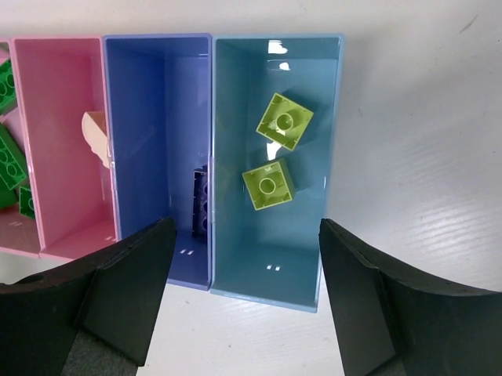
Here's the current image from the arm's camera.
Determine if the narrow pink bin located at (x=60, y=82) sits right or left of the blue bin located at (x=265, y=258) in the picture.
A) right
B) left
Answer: B
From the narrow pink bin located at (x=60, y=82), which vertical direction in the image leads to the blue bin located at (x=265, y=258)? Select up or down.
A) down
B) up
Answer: A
